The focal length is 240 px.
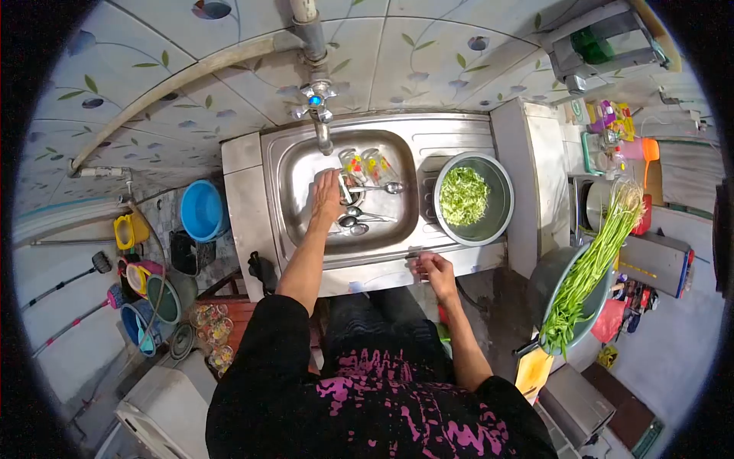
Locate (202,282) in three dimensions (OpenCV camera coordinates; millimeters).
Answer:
(-1163, 297, 1270)

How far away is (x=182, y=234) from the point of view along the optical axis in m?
1.039

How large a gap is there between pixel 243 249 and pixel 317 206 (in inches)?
9.93

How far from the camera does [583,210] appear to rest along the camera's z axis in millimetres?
683

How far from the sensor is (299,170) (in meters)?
0.671

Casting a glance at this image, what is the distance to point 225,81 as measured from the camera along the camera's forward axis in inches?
9.98

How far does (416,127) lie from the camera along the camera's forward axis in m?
0.582

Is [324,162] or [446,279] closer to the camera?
[446,279]

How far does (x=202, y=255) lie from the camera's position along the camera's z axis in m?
1.098

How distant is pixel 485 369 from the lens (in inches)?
14.74

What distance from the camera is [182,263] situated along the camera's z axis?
1102 millimetres

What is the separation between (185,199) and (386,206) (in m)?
1.069

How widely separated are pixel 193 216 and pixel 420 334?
4.040ft

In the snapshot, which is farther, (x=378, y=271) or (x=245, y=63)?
(x=378, y=271)

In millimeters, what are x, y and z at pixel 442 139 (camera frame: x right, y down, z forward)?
(193, -278, 597)

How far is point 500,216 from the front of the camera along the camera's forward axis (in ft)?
1.872

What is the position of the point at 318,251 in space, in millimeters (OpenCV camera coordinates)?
(-115, 27, 482)

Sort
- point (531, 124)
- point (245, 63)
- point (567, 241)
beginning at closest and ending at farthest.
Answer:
point (245, 63), point (531, 124), point (567, 241)

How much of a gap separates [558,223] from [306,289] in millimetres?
646

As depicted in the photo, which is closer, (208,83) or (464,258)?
(208,83)

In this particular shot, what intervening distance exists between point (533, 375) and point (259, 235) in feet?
3.308

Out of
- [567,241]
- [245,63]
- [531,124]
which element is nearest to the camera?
[245,63]

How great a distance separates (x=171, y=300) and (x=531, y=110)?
189.8 centimetres
